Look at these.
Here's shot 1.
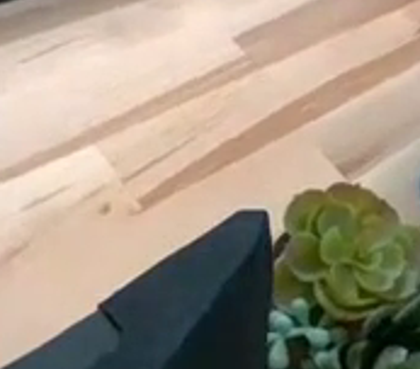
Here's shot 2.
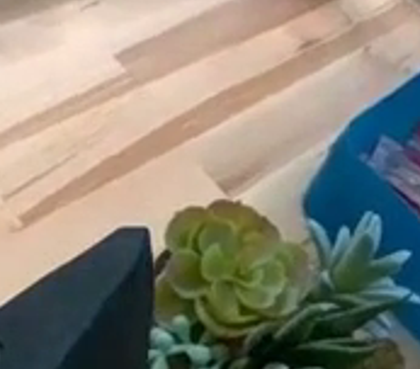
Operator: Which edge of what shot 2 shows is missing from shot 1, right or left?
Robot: right
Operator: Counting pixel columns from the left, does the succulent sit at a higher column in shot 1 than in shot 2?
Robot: yes
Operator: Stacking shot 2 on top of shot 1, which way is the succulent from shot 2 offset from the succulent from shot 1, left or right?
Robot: left
